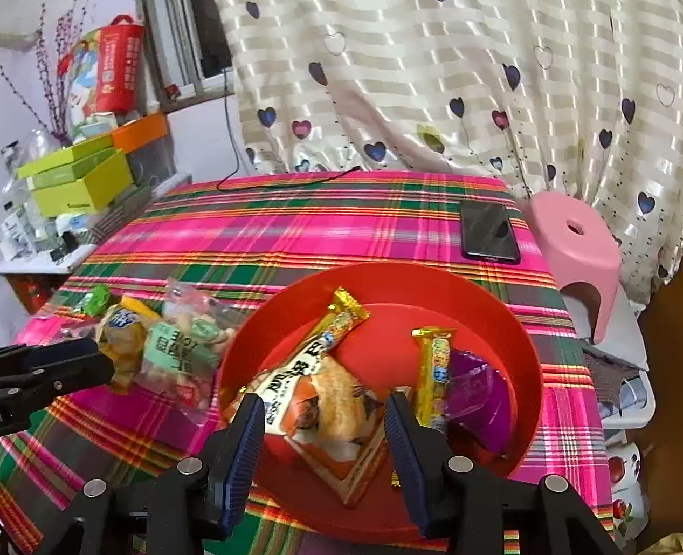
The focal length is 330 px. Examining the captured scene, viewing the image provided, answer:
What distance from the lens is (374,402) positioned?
18.7 centimetres

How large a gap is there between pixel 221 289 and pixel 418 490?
35.1 cm

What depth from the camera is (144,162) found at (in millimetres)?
777

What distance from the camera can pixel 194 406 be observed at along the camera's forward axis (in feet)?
0.750

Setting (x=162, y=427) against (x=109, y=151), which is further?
(x=109, y=151)

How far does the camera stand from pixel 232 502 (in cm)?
6.2

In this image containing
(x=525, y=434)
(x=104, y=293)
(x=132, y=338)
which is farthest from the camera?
(x=104, y=293)

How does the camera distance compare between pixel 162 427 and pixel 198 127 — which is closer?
pixel 162 427

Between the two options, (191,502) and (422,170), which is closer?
(191,502)

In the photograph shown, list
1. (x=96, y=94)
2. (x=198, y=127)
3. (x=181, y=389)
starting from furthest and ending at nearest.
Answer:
(x=198, y=127)
(x=96, y=94)
(x=181, y=389)

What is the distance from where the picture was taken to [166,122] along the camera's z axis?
2.691 ft

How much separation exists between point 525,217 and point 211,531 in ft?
2.325

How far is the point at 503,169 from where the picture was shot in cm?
67.7

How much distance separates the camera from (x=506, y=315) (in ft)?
0.751

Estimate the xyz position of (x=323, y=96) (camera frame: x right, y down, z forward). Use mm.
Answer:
(-36, -426, 693)

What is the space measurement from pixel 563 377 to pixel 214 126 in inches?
37.22

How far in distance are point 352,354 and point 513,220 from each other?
346mm

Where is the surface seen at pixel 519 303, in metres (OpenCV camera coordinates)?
(0.187, 0.023, 0.311)

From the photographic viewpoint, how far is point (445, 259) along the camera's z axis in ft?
1.257

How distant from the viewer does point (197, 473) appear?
65 millimetres

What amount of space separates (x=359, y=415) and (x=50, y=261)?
821 millimetres

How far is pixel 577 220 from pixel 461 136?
303 mm

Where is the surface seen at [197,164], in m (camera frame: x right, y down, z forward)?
(-0.429, -0.354, 0.899)
